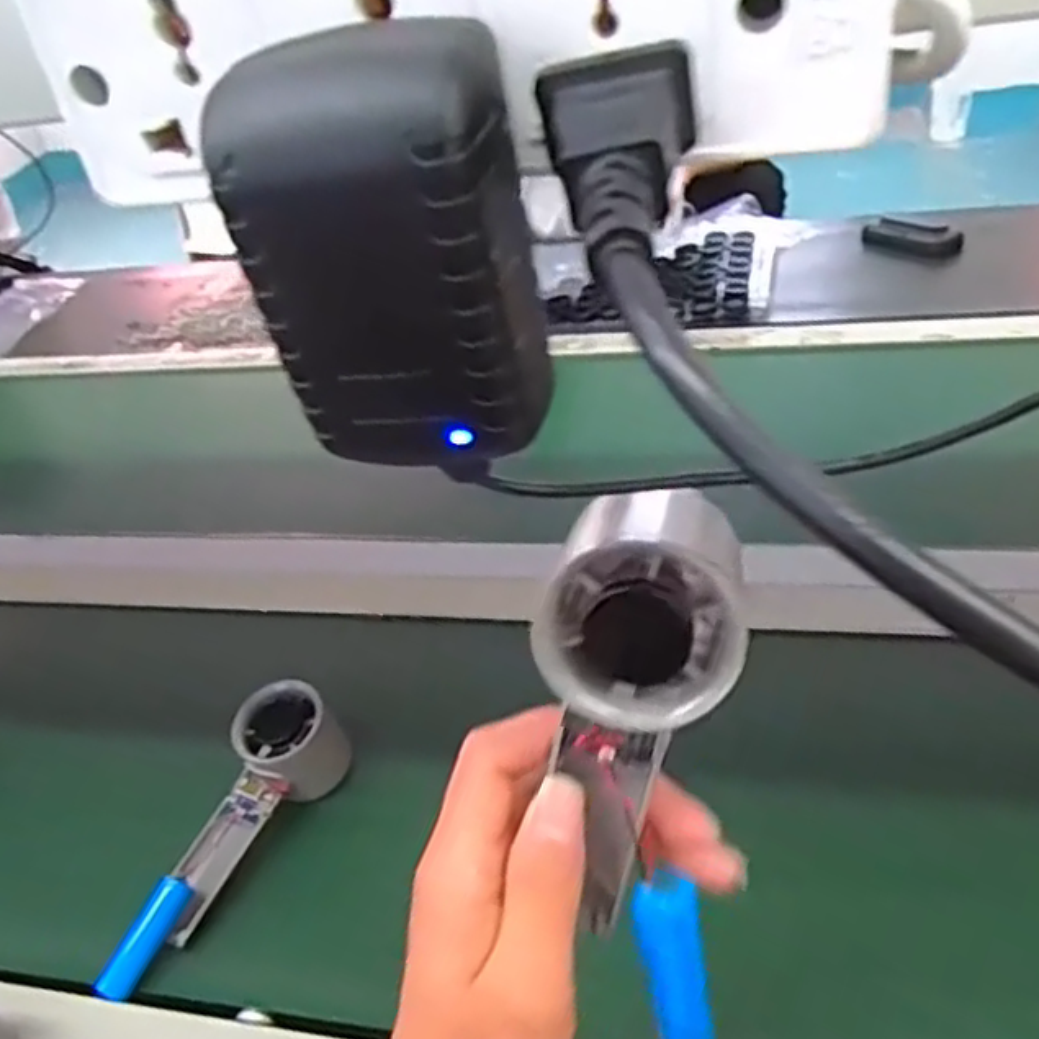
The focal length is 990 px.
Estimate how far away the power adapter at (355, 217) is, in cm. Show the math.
Edge pixels: (337, 29), (415, 467)
Real span ≈ 8.3 cm
Span in pixels = √((415 − 337)² + (467 − 29)²) = 445 px
Distance = focal length × real span ÷ span in pixels = 990 × 8.3 ÷ 445 = 18.5 cm
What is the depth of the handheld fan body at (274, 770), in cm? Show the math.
Edge pixels: (343, 729), (93, 990)
Real span ≈ 21.4 cm
Span in pixels = √((343 − 93)² + (990 − 729)²) = 361 px
Distance = focal length × real span ÷ span in pixels = 990 × 21.4 ÷ 361 = 58.7 cm
